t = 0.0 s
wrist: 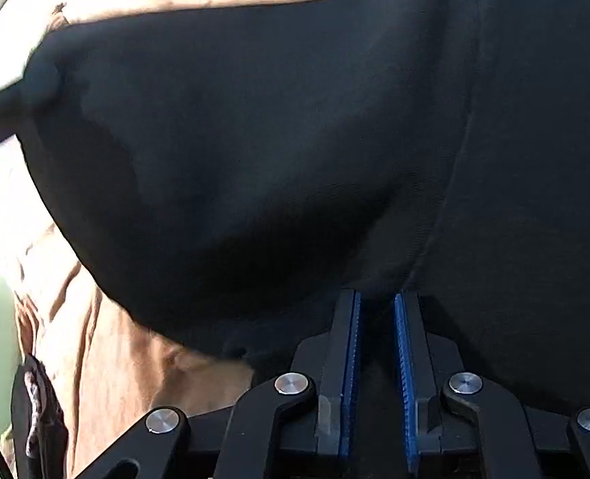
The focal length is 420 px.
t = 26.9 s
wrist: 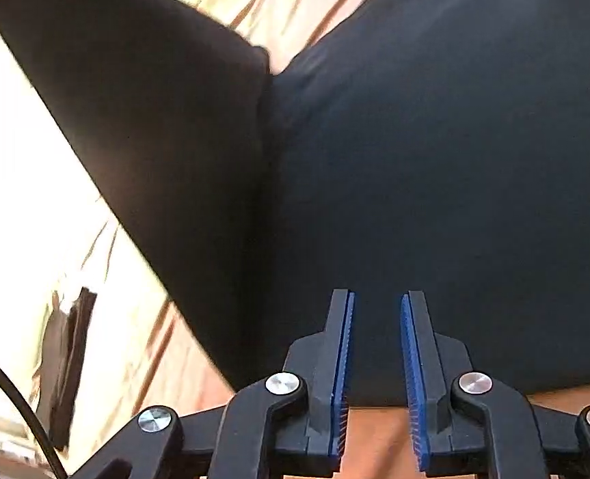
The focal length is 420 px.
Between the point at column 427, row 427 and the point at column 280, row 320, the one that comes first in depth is the point at column 427, row 427.
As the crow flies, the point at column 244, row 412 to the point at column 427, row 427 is 3 cm.
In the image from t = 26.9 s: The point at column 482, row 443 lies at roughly 6 cm from the camera.
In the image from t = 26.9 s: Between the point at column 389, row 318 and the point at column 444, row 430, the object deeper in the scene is the point at column 389, row 318.
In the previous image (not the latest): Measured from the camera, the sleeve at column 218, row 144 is 15 cm away.
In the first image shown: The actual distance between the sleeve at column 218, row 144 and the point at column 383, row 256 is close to 7 cm.
